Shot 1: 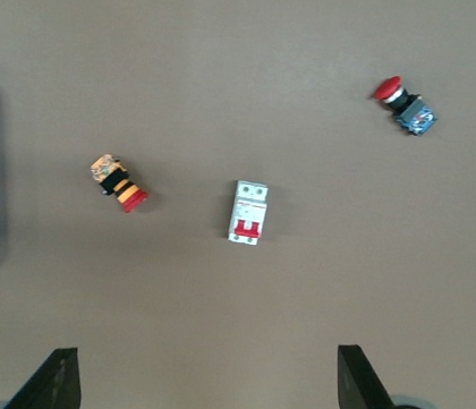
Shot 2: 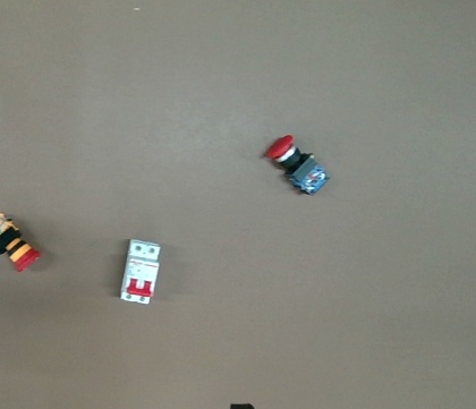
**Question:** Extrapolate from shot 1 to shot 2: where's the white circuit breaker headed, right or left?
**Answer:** left

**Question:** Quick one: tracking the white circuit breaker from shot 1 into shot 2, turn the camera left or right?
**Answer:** left

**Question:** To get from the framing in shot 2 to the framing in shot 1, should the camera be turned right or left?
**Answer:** left

